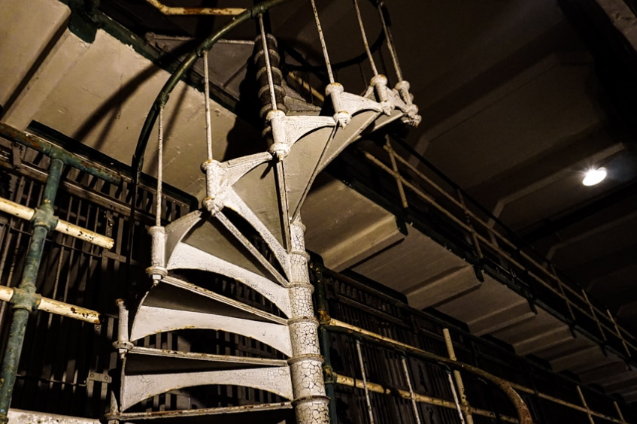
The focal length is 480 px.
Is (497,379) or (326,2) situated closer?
(497,379)

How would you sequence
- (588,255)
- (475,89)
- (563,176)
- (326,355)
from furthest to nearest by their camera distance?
(588,255) → (563,176) → (475,89) → (326,355)

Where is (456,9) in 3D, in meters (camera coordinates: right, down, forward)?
(1.90, -2.79, 6.79)

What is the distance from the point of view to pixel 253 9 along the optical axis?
129 inches

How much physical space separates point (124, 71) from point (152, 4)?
56 centimetres

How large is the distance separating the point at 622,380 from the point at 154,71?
38.4ft

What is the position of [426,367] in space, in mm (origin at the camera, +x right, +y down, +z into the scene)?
(1432, 2079, 6452)

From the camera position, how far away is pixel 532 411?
806cm

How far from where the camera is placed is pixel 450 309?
7316 mm

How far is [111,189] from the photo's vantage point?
13.3 feet

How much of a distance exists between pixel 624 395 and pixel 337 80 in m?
10.7

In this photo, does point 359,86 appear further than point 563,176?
No

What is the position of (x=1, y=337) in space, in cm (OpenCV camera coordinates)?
(-195, 77, 284)

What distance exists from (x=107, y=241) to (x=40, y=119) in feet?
6.66

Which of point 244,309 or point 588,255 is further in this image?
point 588,255

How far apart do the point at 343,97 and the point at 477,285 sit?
4522 millimetres

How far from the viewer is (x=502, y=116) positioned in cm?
836

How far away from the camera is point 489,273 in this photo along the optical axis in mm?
6573

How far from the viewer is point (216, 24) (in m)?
5.96

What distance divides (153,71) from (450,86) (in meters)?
5.42

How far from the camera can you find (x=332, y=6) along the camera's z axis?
253 inches

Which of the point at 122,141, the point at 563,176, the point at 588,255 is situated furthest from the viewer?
the point at 588,255

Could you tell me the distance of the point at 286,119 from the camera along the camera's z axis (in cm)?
286
